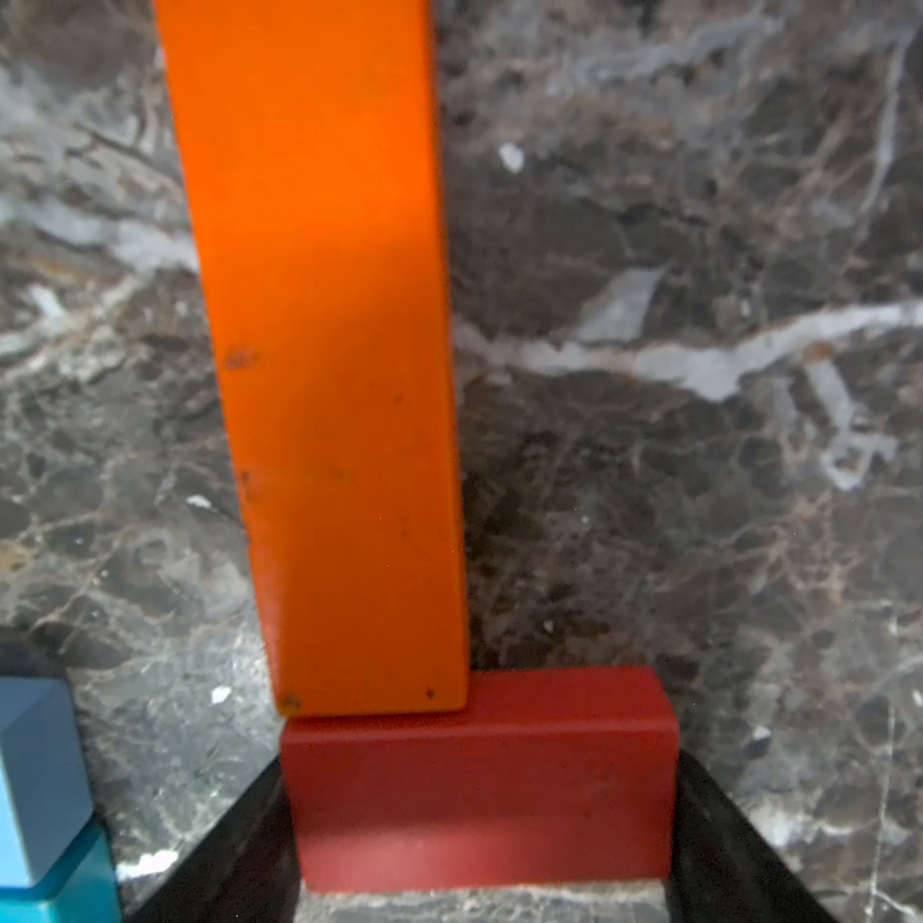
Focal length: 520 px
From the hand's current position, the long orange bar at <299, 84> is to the left.
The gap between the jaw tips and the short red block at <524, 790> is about 17mm.
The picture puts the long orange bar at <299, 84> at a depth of 57mm.
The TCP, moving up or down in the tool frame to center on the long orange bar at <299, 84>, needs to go 98mm up.
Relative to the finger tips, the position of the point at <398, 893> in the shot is lower.
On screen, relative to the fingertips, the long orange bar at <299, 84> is higher.
